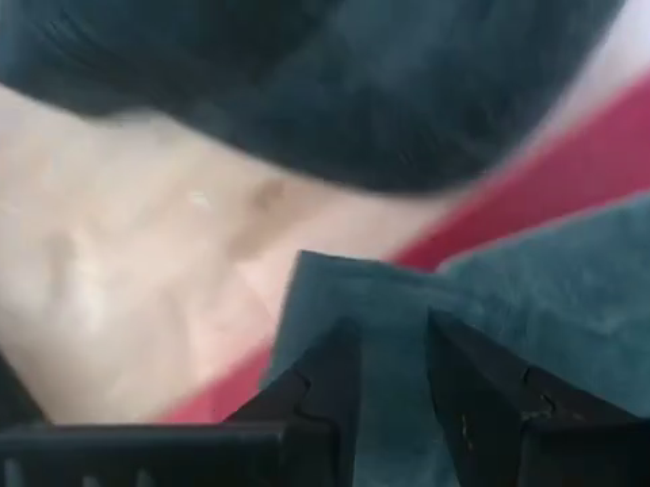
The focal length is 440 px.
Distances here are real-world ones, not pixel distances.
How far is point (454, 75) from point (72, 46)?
0.414 ft

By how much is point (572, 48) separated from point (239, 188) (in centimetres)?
13.3

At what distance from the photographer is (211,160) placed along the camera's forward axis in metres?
0.192

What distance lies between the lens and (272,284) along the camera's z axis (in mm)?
194

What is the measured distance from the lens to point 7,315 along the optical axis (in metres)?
0.223

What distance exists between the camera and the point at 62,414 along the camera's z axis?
22.5 cm

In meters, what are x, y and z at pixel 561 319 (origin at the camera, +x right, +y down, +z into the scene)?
(0.061, 0.020, 0.110)

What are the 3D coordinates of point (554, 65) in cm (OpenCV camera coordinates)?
(6.9, -5.3, 12.7)

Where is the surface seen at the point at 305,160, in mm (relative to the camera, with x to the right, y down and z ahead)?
(-7, -33, 173)

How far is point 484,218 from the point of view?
0.172 m

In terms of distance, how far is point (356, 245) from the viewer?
0.184m

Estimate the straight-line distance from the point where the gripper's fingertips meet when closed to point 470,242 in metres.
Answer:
0.081

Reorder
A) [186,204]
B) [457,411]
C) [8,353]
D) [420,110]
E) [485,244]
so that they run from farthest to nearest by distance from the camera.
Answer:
[8,353] → [186,204] → [485,244] → [420,110] → [457,411]

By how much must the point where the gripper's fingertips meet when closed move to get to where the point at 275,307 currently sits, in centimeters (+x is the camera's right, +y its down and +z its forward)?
(-3.8, 0.8, 8.7)

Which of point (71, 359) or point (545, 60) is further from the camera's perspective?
point (71, 359)

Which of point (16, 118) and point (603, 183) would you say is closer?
point (603, 183)

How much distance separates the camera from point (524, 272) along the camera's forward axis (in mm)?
111

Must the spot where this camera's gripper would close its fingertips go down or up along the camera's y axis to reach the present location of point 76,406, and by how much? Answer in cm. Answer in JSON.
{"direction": "down", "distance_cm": 6.1}

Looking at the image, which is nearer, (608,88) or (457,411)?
(457,411)

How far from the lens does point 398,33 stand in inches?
5.51

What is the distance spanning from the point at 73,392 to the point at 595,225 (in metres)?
0.239

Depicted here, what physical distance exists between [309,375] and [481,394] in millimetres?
28

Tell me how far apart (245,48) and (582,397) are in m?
0.139

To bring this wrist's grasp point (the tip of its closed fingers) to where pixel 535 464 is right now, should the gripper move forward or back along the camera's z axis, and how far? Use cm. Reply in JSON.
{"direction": "back", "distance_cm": 5.5}

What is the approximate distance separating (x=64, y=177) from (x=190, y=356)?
0.332 feet

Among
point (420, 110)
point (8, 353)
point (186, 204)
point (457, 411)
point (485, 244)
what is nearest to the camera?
point (457, 411)

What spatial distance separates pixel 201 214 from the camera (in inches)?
7.74
